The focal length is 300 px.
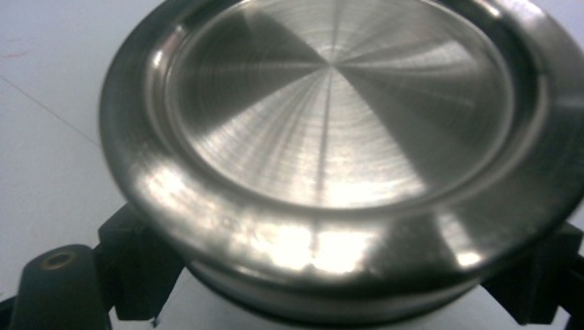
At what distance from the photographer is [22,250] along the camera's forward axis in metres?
0.143

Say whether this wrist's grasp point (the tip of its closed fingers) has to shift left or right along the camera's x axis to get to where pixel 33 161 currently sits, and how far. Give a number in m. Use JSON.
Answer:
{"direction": "left", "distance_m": 0.160}

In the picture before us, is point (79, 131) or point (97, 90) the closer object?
point (79, 131)

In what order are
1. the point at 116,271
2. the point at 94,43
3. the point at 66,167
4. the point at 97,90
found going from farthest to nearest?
the point at 94,43, the point at 97,90, the point at 66,167, the point at 116,271

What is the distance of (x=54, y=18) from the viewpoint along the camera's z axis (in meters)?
0.268

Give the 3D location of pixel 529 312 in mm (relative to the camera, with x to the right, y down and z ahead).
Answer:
(56, 35, 70)

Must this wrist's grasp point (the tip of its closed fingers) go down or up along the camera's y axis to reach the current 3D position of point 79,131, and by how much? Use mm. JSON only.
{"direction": "up", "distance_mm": 28}

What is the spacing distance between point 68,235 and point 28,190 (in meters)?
0.044

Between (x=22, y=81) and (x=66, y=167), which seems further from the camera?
(x=22, y=81)

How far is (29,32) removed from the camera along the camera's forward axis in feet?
0.843

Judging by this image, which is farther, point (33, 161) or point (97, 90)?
point (97, 90)

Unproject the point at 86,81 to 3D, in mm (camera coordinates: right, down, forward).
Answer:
(-148, -60, 214)

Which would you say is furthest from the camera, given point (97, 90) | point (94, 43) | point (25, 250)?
point (94, 43)

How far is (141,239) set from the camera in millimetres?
66

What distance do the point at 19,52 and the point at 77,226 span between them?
0.616 ft

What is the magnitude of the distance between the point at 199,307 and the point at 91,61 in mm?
208

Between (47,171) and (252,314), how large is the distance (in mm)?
145

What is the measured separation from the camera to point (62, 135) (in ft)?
0.609

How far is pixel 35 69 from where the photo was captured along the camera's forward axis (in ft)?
0.741

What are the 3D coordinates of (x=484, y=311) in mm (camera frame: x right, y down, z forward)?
(77, 59, 119)

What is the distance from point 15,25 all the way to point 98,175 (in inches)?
8.33

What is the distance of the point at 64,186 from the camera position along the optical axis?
16.4 cm

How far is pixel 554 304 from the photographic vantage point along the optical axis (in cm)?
6.9

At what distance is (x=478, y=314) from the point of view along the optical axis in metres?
0.118

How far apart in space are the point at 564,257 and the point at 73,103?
25.6 centimetres

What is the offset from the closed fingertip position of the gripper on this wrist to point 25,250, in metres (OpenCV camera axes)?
(-0.137, 0.035, 0.031)

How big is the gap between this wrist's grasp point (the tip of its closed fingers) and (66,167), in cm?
15.0
